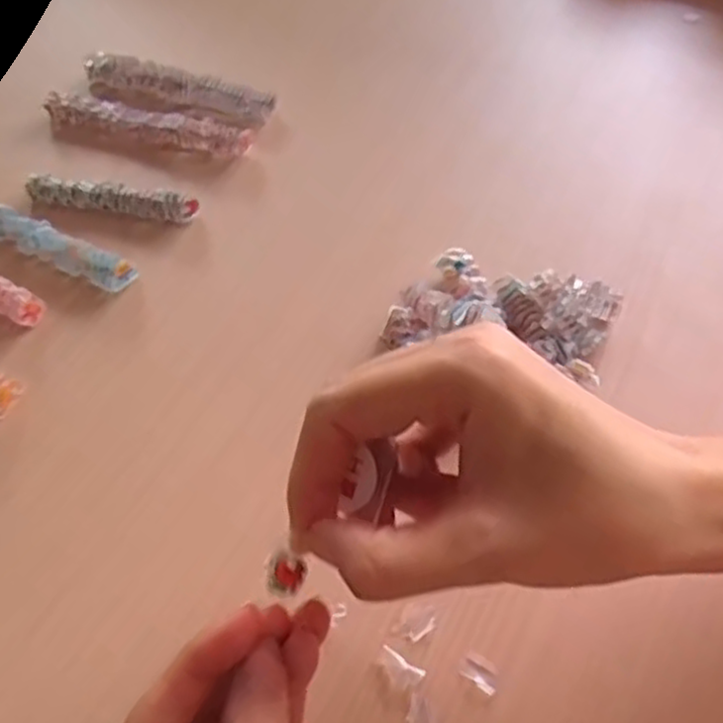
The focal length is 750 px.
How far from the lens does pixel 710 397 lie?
33.3 centimetres

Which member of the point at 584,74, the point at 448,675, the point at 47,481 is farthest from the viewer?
the point at 584,74

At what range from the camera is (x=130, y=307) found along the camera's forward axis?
1.213 feet

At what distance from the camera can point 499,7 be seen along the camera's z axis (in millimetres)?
531

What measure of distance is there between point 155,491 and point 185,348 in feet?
0.23

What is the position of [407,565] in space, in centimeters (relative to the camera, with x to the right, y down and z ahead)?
(1.2, 5.3, 19.5)

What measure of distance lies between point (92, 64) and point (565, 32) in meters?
0.31

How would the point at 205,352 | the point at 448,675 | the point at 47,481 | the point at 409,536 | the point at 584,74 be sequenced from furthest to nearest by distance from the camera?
the point at 584,74
the point at 205,352
the point at 47,481
the point at 448,675
the point at 409,536

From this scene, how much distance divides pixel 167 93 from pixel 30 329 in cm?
18.4

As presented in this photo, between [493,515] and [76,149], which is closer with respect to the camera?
[493,515]

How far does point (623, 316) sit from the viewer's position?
1.151 feet

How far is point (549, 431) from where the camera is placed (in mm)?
200

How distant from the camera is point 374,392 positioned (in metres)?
0.21

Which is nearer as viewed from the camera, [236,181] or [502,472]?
[502,472]

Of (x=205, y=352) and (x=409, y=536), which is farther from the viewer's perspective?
(x=205, y=352)

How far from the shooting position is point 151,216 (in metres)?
0.40

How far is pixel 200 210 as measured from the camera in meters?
0.41

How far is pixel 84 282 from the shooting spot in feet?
1.23

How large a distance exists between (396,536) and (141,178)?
0.971ft

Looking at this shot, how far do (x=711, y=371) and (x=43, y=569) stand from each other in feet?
1.00

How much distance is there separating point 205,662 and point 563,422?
0.12m

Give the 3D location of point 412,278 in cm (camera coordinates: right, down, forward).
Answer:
(2.5, -4.1, 37.0)

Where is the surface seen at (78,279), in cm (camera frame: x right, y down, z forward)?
(-14.3, -4.1, 37.8)
